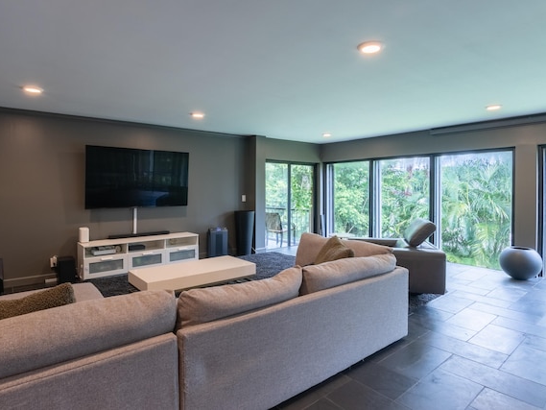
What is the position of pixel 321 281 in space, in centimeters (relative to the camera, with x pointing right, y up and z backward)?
(32, -51, -216)

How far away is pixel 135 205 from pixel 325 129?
11.4ft

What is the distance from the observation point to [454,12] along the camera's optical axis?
2.04 m

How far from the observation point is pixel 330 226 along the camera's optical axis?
7855mm

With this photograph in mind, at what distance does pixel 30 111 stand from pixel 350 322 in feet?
15.7

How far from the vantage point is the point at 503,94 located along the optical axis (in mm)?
3772

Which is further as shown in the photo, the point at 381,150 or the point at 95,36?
the point at 381,150

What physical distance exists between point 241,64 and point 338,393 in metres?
2.61

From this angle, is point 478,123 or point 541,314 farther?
point 478,123

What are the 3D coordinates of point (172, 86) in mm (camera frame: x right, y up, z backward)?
(-1058, 1237, -3386)

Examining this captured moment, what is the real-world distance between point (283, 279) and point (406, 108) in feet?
11.1

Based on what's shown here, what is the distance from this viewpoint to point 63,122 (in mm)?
4611

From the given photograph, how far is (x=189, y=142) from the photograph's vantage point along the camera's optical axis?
19.2ft

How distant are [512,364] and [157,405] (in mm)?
2501

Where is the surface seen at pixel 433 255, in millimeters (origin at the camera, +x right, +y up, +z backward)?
(1811, -576, -3740)

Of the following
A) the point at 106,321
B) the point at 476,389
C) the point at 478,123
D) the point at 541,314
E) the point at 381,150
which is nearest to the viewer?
the point at 106,321

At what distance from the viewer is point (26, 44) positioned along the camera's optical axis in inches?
93.9

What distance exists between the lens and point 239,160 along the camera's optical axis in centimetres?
656

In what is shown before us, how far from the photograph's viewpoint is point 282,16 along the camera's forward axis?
6.74 ft

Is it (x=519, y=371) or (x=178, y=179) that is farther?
(x=178, y=179)

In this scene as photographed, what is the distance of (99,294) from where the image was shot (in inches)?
103

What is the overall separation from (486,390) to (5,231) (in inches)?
214

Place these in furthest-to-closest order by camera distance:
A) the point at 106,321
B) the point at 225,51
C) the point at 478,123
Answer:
the point at 478,123 > the point at 225,51 > the point at 106,321
